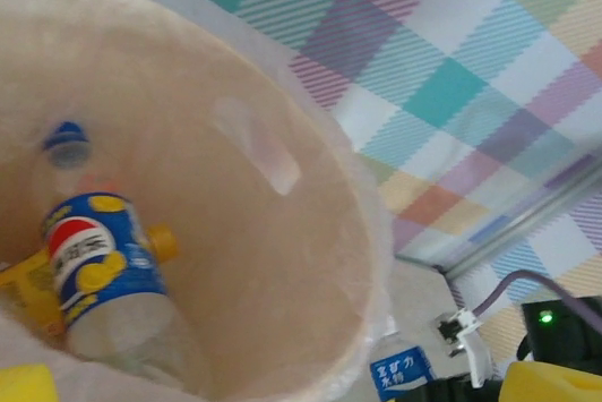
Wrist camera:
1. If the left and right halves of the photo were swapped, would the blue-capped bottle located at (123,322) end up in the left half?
no
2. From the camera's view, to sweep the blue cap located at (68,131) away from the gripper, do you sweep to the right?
no
